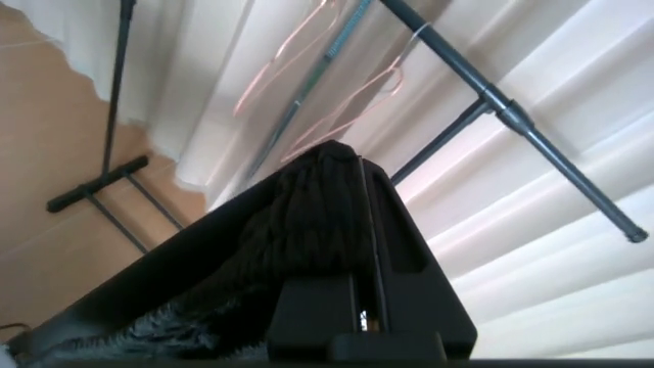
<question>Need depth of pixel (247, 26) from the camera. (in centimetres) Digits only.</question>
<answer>93.7</answer>
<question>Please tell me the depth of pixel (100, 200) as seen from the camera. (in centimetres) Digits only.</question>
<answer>127.6</answer>
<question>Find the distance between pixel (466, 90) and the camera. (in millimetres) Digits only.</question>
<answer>747</answer>
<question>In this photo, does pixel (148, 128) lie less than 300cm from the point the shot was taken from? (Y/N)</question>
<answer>Y</answer>
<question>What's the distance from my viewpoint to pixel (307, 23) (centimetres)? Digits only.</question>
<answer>88.4</answer>
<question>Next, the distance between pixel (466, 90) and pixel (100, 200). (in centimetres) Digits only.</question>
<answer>132.1</answer>
